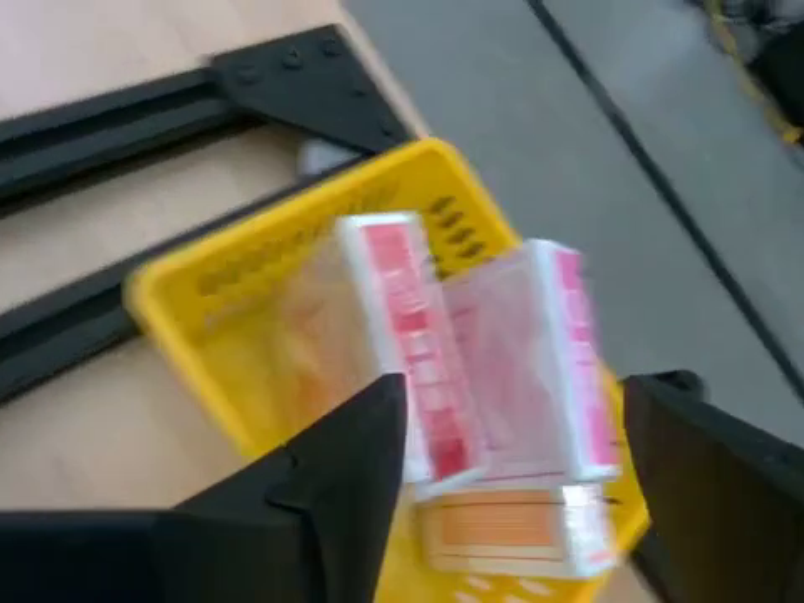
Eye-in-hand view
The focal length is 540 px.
vertical fingertip jog to the yellow tray at (228, 275) in wrist frame ... Up: 0.7 cm
the yellow tray at (228, 275) left or right of hand ... Left
the yellow tray at (228, 275) forward separation from fingertips along the approach axis ... 6.4 cm
